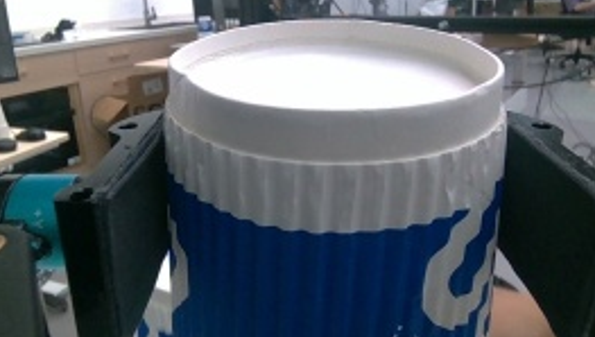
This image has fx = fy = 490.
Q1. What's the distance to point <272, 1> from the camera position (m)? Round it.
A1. That's 1.39 metres.

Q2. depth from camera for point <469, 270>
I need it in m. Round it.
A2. 0.08 metres or so.

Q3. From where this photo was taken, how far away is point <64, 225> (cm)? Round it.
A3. Depth: 7 centimetres.

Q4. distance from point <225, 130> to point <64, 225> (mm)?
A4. About 27 millimetres, straight-line.

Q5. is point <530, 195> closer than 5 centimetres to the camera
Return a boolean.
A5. false

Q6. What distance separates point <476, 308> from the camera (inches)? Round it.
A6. It's about 3 inches away.

